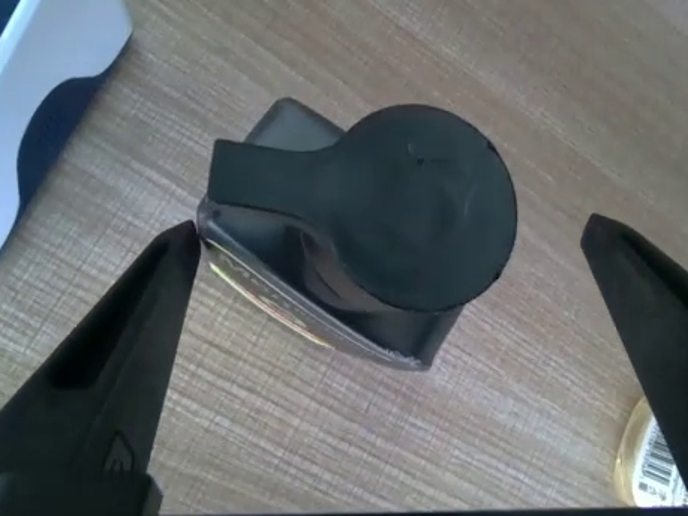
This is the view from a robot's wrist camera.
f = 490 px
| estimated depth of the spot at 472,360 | 22 centimetres. |
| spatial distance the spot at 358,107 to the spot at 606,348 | 17 centimetres. |
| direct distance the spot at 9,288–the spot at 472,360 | 18 centimetres. |
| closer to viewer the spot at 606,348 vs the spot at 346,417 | The spot at 346,417. |
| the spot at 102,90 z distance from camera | 19 centimetres. |
